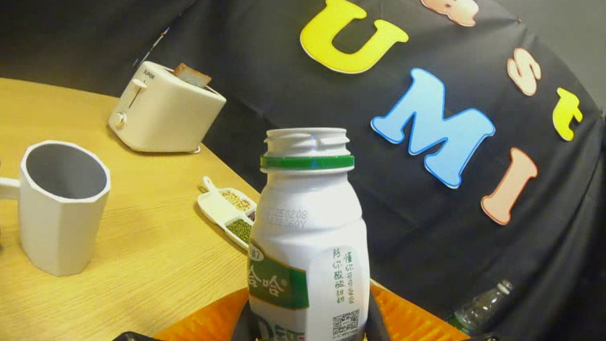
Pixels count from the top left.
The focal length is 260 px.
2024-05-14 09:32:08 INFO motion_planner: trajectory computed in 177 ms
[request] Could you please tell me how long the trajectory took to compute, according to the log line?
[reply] 177 ms
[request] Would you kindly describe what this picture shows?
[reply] A white bottle without a cap is seen close up in front of a wooden table with a toaster, a mug and a divided dish, beside a black cloth decorated with colourful letters.
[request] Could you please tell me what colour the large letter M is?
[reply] Light blue
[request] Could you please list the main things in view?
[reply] White bottle, toaster with bread, mug, divided dish, table, black cloth, colourful letters, clear bottle
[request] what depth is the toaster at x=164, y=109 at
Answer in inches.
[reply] 19.2
